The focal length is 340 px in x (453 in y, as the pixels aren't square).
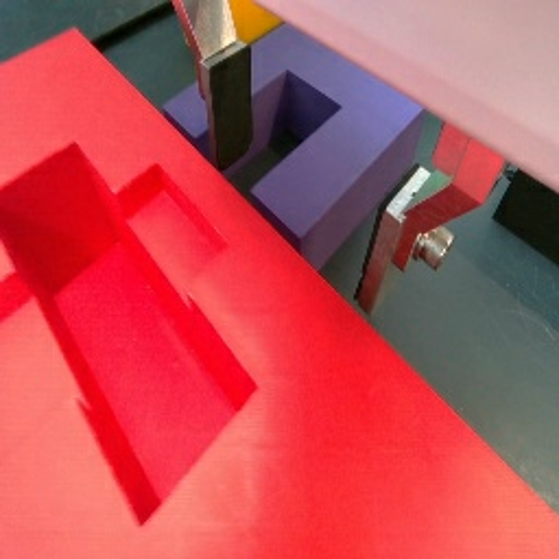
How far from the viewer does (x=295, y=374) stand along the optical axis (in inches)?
3.38

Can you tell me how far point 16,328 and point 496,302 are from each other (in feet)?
0.62

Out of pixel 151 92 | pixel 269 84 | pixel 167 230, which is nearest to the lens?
pixel 167 230

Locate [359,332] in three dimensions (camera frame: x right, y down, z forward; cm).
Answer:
(2.3, 1.0, 9.0)

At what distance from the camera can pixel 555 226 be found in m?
0.16

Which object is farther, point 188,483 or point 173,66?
point 173,66

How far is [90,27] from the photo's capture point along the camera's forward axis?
255 millimetres

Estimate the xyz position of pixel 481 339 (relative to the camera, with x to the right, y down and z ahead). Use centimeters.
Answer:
(9.1, 1.9, 14.8)

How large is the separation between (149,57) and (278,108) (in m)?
0.12

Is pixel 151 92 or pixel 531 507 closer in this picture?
pixel 531 507

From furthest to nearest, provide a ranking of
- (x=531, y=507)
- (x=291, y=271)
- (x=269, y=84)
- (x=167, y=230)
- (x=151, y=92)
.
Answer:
(x=151, y=92)
(x=269, y=84)
(x=167, y=230)
(x=291, y=271)
(x=531, y=507)

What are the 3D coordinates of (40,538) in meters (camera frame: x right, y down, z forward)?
(-0.049, 0.040, 0.071)

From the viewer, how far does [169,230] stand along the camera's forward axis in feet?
0.40

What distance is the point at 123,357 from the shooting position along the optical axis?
5.49 inches

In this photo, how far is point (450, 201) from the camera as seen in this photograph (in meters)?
0.10

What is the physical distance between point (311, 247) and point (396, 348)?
49mm

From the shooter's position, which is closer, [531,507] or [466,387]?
[531,507]

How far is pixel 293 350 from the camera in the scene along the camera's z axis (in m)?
0.09

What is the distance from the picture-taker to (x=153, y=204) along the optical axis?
0.415 ft

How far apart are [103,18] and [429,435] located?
0.30 metres

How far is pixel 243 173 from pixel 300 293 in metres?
0.12

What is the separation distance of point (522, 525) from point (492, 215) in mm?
143

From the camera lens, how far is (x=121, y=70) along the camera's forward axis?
9.88 inches
